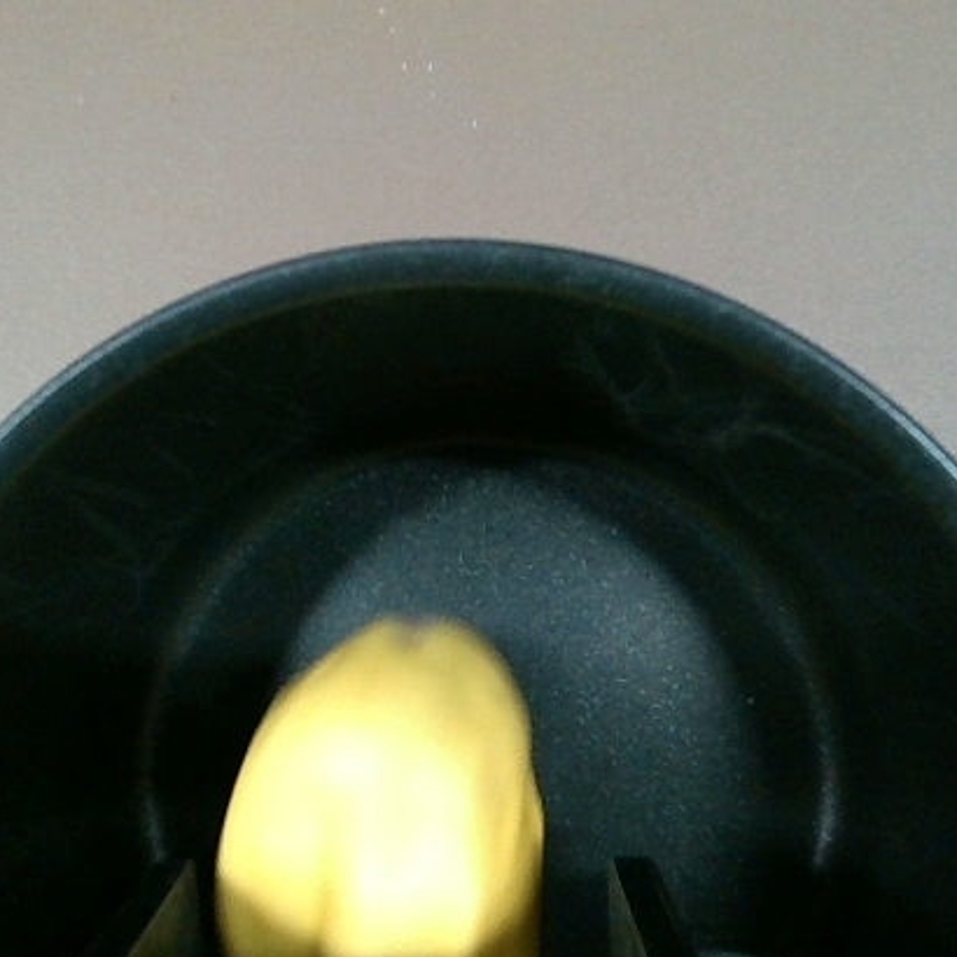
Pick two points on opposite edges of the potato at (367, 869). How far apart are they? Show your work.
Physical span: about 5.5 cm
Edge pixels: (215, 869), (542, 869)
Apparent span = 542 - 215 = 327 px
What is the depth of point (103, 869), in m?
0.183
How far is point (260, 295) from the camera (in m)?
0.119
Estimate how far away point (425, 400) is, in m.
0.172
